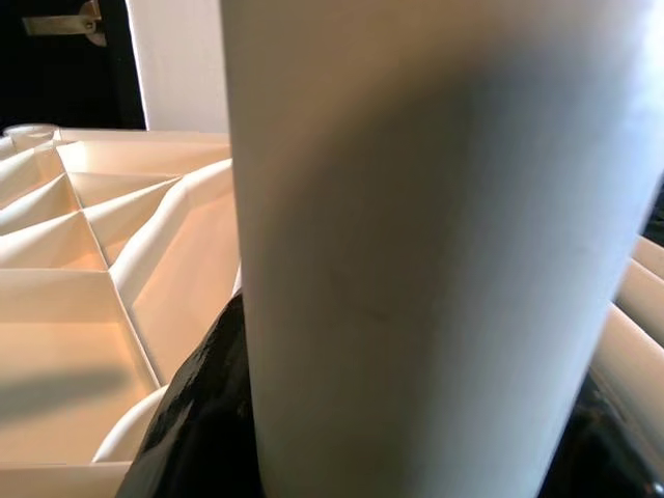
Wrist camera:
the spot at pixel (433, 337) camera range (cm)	5
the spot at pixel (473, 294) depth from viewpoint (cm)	5
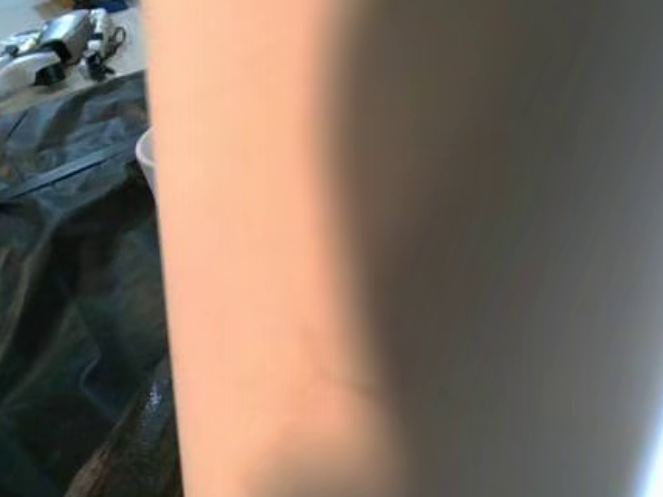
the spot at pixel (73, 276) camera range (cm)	26
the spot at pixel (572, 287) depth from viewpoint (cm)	5
